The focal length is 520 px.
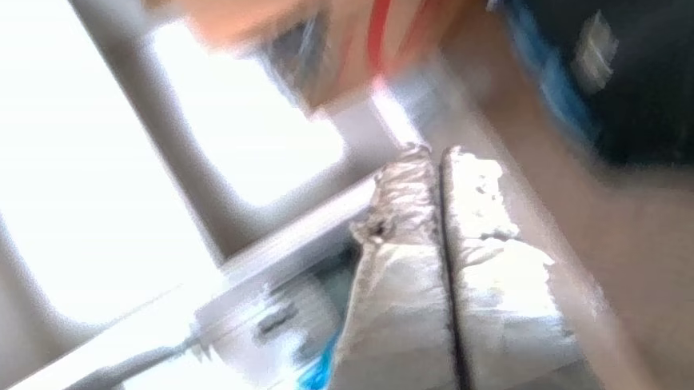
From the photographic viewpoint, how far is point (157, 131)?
0.947 metres

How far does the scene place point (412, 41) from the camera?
623mm

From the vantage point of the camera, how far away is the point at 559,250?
75.0 centimetres

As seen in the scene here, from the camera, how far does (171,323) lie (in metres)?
0.696

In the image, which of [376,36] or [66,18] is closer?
[376,36]

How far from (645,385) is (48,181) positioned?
100.7cm

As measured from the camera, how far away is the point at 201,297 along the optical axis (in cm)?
69.5

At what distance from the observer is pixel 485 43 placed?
2.223ft

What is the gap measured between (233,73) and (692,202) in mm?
784

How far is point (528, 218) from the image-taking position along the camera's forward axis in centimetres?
79.4

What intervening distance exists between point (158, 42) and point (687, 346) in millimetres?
966

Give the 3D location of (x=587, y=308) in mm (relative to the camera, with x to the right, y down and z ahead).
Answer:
(364, 172, 751)

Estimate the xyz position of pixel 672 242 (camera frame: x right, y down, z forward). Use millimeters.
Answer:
(359, 53, 539)

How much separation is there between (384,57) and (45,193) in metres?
0.647

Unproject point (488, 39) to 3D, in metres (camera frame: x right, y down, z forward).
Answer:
(0.188, -0.205, 0.668)

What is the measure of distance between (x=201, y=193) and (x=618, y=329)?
0.713 meters

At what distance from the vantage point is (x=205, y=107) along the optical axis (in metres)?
0.974

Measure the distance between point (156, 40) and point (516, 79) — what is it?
0.666 meters

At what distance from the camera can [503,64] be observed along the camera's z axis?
667 mm

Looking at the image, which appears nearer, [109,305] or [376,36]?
[376,36]
